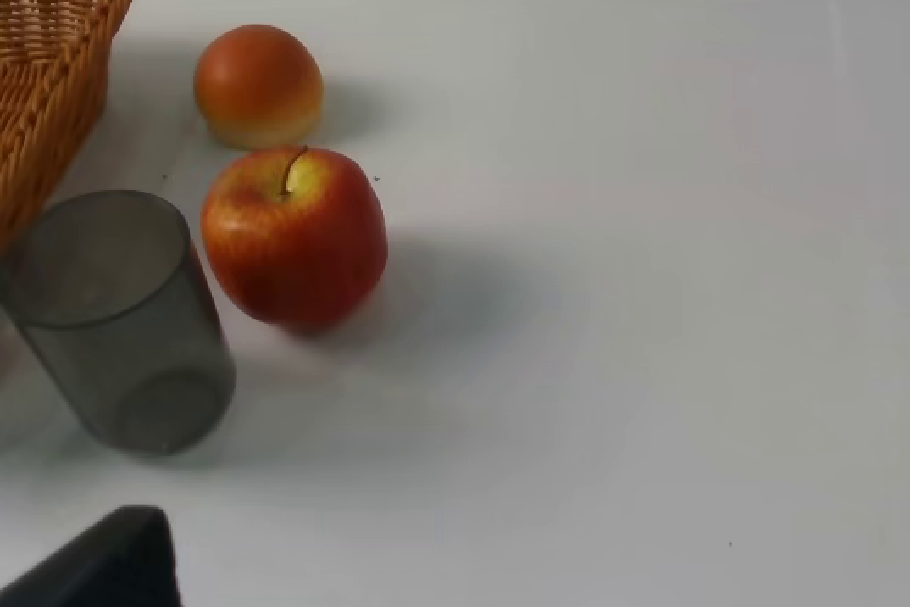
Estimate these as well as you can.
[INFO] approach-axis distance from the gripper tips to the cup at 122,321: 22.2 centimeters
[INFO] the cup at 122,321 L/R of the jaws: Left
